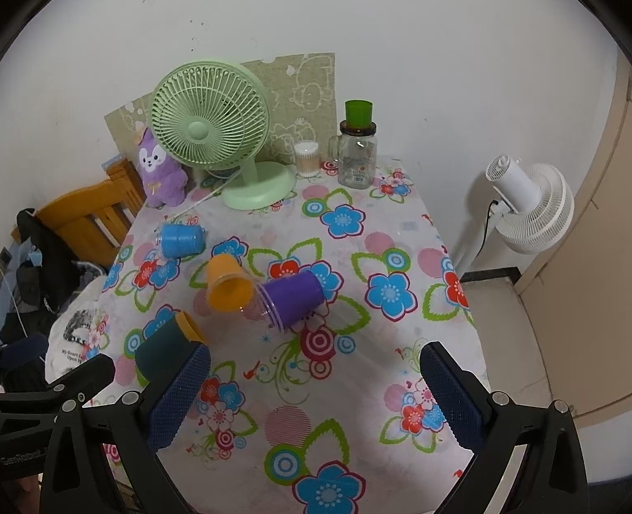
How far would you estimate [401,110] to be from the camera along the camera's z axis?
51.8cm

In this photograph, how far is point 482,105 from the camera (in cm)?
47.7

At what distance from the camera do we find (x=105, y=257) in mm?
756

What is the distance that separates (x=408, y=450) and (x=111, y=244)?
3.570 ft

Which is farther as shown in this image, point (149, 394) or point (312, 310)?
point (312, 310)

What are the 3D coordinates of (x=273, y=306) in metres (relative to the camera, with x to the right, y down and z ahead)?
(-0.050, 0.058, 0.292)

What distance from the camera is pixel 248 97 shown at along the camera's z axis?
307 mm

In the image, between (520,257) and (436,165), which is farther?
(520,257)

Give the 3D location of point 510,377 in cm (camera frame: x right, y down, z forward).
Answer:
(94.8, 56.1, 84.6)

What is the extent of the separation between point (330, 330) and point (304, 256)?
0.460 feet

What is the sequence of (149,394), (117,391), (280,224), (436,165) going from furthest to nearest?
(436,165) > (280,224) > (117,391) > (149,394)

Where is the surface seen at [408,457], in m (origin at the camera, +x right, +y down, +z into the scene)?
(0.112, 0.239, 0.217)

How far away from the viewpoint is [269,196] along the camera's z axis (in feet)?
1.692

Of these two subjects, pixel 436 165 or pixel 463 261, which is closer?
pixel 436 165

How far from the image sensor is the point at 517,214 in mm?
529

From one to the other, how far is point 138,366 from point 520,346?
4.880 ft

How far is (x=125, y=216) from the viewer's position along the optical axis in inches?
26.36

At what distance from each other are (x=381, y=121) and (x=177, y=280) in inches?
22.50

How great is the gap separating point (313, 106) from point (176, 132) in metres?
0.318

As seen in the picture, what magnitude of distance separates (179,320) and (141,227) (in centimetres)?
37.7

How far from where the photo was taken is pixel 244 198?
1.681 ft

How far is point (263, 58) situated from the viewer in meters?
0.407

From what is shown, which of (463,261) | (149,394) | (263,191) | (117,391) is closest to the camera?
(149,394)
